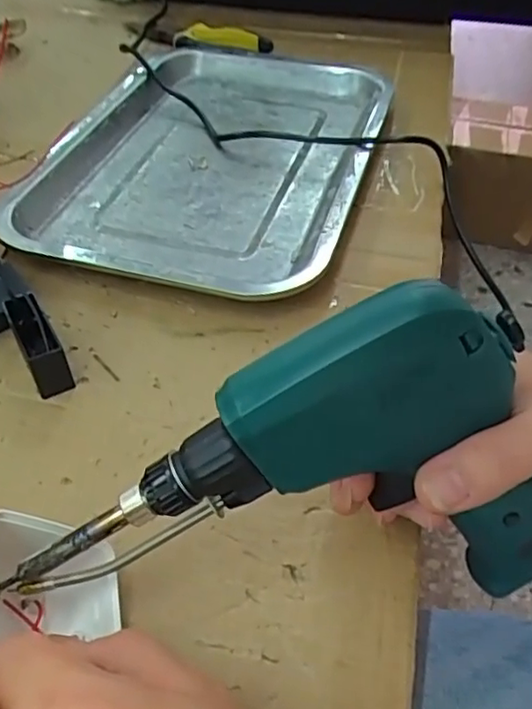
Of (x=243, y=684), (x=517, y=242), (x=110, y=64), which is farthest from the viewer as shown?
(x=517, y=242)

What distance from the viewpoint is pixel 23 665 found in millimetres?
160

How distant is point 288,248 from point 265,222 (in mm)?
30

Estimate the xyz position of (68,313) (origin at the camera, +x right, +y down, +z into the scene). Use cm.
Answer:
(-11.1, -2.3, 35.1)

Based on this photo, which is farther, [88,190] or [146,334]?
[88,190]

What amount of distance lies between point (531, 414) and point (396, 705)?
0.11 m

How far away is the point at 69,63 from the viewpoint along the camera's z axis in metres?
0.59

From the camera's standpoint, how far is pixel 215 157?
1.514 ft

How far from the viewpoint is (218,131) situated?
1.585ft

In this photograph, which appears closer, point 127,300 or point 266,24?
point 127,300

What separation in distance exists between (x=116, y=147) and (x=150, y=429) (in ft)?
0.89

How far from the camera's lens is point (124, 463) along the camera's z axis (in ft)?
0.93

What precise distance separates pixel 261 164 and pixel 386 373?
0.31m

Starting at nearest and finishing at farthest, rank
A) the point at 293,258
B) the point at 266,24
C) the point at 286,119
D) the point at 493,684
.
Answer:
the point at 493,684 → the point at 293,258 → the point at 286,119 → the point at 266,24

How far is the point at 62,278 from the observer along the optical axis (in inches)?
14.58

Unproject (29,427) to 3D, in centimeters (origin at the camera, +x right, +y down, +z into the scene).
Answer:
(-11.4, 3.5, 29.8)

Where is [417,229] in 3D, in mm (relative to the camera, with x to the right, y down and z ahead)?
(99, -82, 411)

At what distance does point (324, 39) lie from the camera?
642mm

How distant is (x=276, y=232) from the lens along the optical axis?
401 mm

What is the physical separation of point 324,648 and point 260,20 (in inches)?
25.82

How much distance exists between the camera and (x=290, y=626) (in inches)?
9.18

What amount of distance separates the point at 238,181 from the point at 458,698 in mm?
338

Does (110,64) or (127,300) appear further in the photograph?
(110,64)
